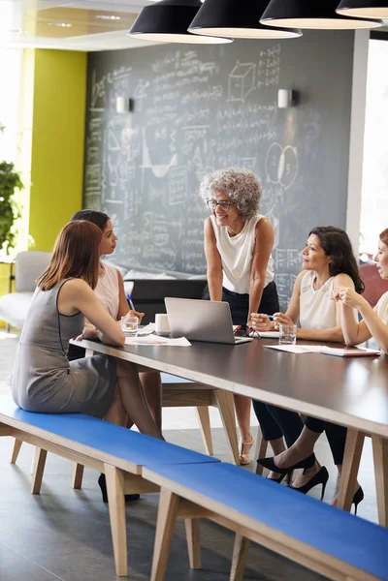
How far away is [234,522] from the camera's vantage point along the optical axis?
3027mm

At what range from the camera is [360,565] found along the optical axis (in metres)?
2.54

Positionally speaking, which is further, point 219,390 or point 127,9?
point 127,9

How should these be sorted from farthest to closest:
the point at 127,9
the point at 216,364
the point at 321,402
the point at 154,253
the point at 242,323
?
the point at 154,253 > the point at 127,9 > the point at 242,323 > the point at 216,364 > the point at 321,402

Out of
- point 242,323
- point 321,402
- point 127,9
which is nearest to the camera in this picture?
point 321,402

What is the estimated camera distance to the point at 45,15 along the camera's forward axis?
855cm

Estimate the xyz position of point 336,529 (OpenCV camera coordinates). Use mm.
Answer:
(396, 666, 2805)

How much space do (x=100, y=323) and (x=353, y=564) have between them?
1.78m

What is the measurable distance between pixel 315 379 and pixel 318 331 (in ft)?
3.70

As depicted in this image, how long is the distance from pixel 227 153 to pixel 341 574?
22.7 feet

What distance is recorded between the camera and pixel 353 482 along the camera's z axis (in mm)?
3990

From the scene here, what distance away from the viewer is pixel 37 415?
4.07 m

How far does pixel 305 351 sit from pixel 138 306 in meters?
4.88

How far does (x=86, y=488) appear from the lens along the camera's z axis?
470cm

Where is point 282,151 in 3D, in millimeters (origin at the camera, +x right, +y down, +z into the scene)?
(739, -1158, 8375)

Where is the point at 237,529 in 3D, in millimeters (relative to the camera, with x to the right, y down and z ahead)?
(129, 713, 3000)

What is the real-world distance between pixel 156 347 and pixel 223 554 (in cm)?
87

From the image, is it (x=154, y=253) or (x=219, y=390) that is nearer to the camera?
(x=219, y=390)

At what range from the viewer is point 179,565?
3648mm

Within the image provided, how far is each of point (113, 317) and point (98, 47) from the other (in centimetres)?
690

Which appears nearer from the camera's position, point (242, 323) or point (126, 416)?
point (126, 416)

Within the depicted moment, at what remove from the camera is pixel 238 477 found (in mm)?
3252

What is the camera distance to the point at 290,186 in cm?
830
